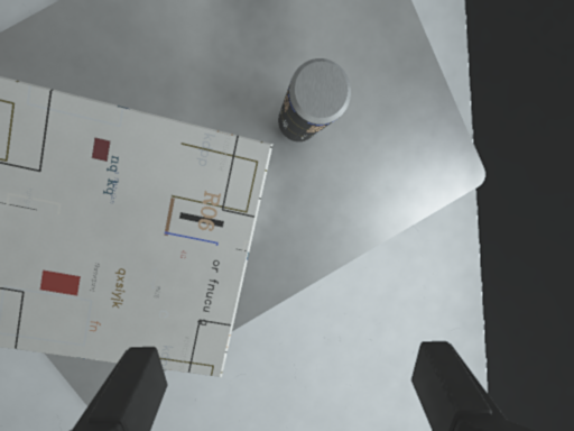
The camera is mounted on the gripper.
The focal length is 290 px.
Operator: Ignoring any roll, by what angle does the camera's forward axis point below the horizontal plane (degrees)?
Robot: 80
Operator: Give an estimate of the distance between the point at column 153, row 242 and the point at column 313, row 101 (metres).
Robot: 0.177
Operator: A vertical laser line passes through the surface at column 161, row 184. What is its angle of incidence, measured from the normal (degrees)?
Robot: 0
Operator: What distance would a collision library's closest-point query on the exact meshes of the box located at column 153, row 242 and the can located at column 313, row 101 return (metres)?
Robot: 0.049
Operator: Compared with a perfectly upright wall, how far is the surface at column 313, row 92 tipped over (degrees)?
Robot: 90
